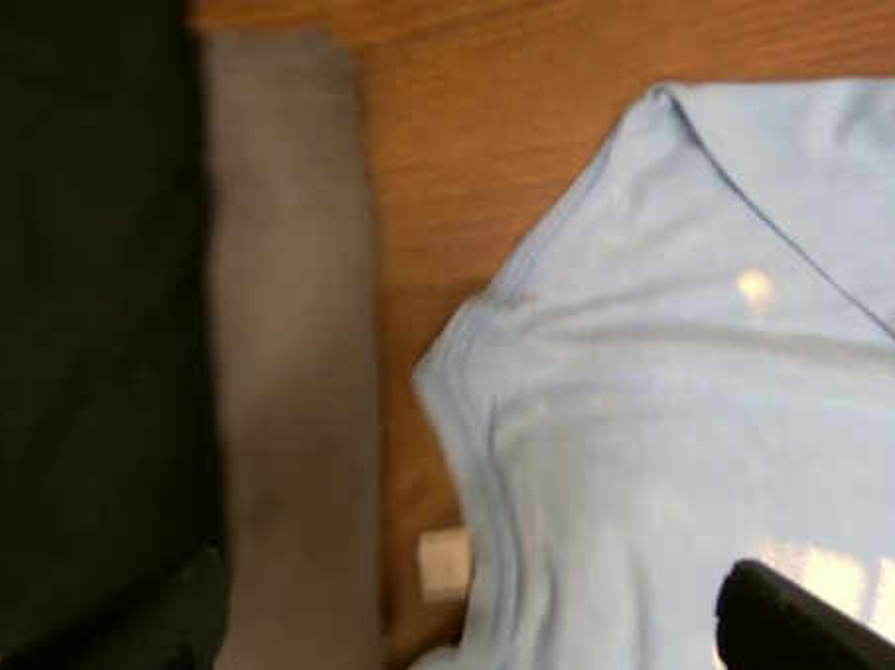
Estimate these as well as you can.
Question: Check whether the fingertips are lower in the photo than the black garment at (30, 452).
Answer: Yes.

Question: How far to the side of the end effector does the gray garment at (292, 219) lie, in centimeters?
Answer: Left by 7.2 centimeters.

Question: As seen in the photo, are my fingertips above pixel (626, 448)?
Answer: No.

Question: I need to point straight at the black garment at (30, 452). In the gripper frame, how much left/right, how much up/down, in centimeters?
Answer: Left by 14.5 centimeters; down by 4.7 centimeters.

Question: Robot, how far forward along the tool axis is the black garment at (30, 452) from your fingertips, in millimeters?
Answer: 101 millimeters.

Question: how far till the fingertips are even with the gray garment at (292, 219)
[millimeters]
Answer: 177 millimeters.

